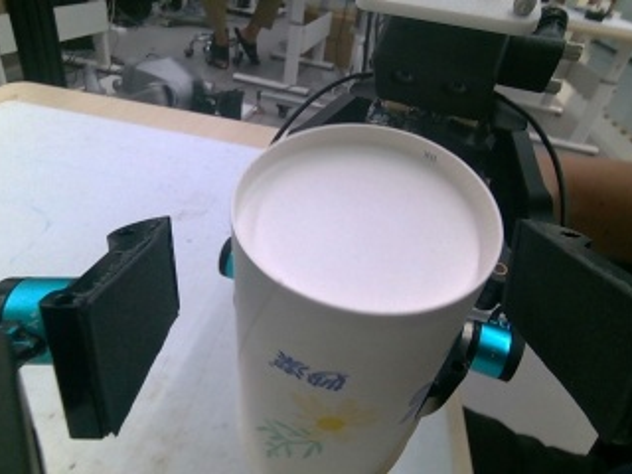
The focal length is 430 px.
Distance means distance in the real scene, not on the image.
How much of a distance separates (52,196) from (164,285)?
331 millimetres

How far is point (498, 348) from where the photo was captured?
4.89 inches

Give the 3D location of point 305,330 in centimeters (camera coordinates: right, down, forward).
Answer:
(-0.2, 1.7, 7.9)

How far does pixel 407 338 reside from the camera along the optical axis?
0.259 feet

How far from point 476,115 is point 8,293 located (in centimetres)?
14.4

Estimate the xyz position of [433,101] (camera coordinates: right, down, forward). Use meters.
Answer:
(0.041, -0.047, 0.150)

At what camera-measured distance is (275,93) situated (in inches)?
97.96

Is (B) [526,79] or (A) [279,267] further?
(B) [526,79]

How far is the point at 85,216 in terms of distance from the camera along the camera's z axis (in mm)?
343

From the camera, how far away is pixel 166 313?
9.6cm

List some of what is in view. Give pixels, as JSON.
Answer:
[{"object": "cup", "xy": [368, 237]}]

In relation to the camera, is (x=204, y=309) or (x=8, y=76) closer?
(x=204, y=309)

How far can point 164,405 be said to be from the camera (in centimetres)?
22.1

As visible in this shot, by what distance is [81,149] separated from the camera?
436mm

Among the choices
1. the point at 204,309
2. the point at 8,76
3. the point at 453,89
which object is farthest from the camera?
the point at 8,76

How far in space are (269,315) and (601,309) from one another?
0.189 ft

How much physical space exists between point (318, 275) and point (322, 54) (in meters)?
3.36

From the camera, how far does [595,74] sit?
2470mm
